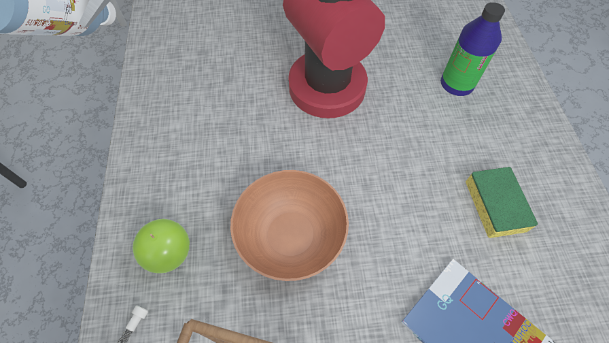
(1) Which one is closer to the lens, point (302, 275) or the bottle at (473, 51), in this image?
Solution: Point (302, 275)
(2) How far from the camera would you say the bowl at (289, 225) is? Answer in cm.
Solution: 59.4cm
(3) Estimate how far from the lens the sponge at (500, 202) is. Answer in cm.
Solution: 58.2cm
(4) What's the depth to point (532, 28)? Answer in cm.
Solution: 175.6cm
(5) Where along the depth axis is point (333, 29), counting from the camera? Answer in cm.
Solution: 52.3cm
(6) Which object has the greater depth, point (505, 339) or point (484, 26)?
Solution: Point (484, 26)
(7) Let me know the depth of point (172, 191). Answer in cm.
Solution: 62.6cm
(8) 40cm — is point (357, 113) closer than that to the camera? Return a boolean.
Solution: False
